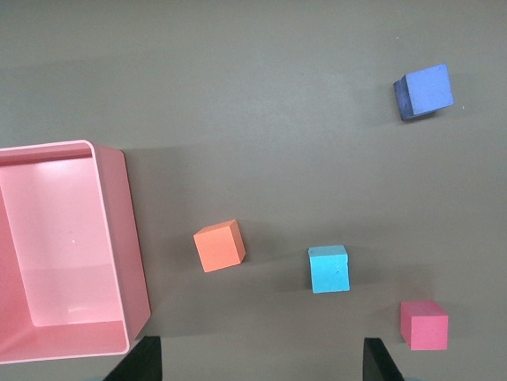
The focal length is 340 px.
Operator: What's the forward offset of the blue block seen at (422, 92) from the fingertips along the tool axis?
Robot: 13.4 inches
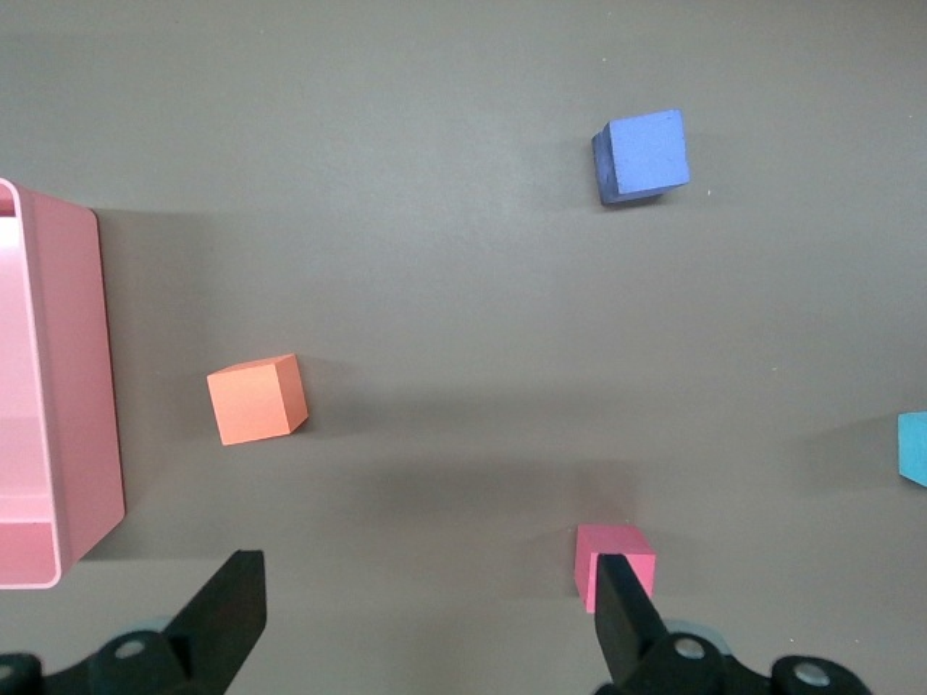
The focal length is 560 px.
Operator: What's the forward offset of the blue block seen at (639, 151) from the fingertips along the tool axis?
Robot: 11.9 inches
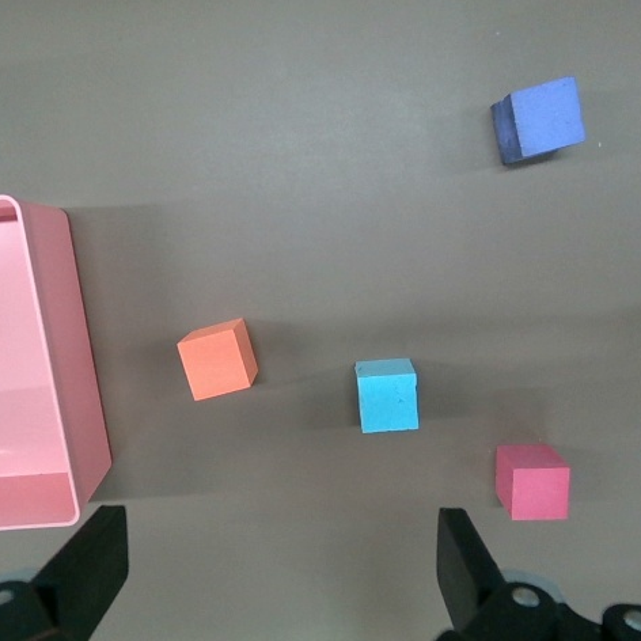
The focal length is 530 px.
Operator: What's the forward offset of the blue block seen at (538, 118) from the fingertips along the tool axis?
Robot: 13.0 inches
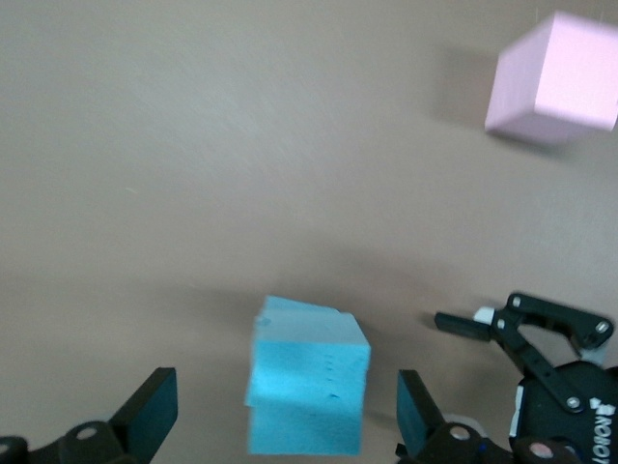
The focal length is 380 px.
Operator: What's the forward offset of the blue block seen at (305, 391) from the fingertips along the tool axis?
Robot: 0.4 inches
